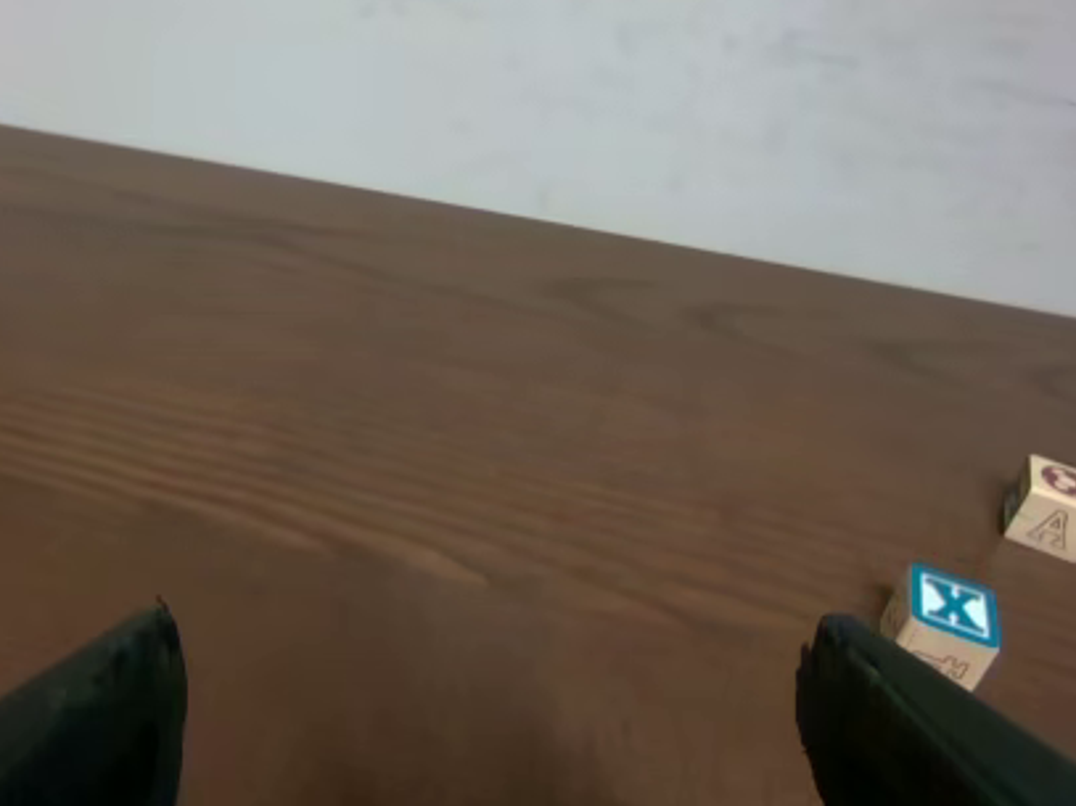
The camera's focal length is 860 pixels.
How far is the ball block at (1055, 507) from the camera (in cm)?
37.4
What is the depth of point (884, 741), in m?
0.079
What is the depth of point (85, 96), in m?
0.628
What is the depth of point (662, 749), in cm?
27.3
